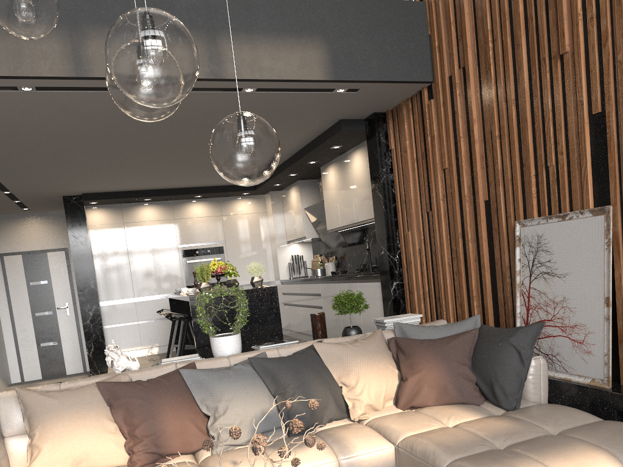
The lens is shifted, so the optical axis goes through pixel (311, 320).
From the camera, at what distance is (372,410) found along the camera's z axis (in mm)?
3240

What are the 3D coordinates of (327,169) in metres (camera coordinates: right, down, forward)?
(0.20, -1.86, 6.57)

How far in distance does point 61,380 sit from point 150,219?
9.30ft

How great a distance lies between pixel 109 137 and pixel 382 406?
344cm

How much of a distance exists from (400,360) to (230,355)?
1082mm

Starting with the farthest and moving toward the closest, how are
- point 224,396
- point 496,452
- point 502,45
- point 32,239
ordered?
point 32,239
point 502,45
point 224,396
point 496,452

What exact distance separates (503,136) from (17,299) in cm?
771

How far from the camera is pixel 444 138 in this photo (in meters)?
4.16

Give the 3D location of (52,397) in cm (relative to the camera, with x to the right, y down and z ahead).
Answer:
(-136, 41, 280)

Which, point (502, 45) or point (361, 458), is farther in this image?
point (502, 45)

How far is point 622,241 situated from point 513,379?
0.94 meters

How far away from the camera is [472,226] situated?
4012 mm

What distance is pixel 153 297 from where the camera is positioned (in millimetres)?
8103

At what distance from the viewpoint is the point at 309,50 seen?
3841 mm

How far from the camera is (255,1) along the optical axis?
3688mm

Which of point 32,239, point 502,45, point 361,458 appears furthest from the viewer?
point 32,239

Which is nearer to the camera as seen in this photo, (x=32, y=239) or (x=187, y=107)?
(x=187, y=107)

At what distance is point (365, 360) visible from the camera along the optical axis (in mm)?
3296

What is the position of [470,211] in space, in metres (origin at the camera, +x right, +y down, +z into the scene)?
(1.20, -0.82, 4.01)

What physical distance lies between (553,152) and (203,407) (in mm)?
2556

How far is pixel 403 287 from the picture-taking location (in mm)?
5104

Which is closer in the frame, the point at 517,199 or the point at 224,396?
the point at 224,396

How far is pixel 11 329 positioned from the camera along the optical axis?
8417 millimetres
